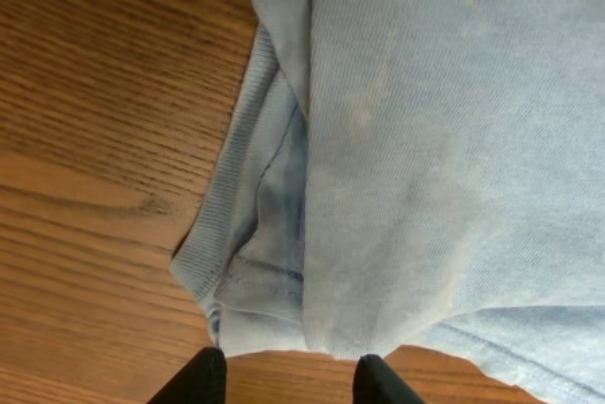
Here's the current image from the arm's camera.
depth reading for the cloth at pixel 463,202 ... 141 mm
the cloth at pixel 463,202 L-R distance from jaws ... 56 mm right
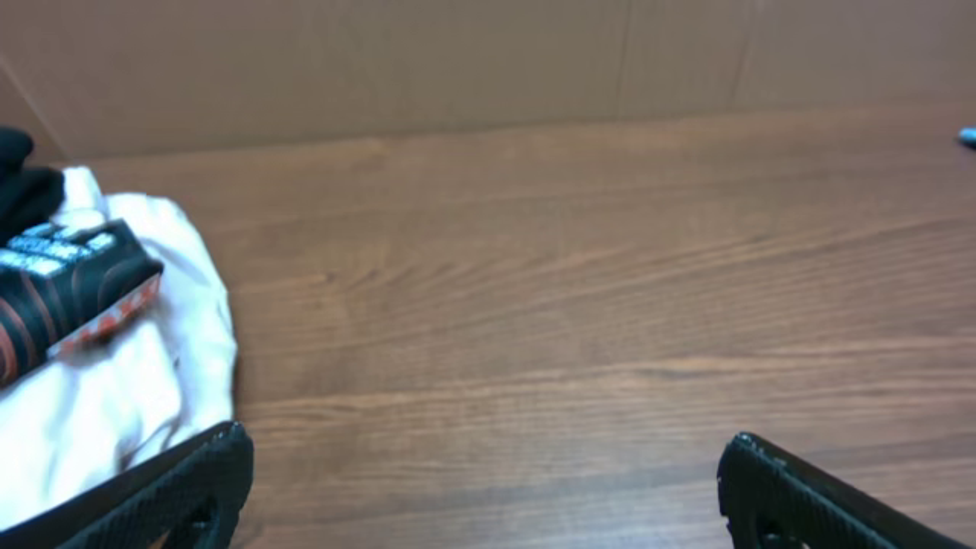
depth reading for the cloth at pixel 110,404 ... 235 mm
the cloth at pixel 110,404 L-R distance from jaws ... 181 mm left
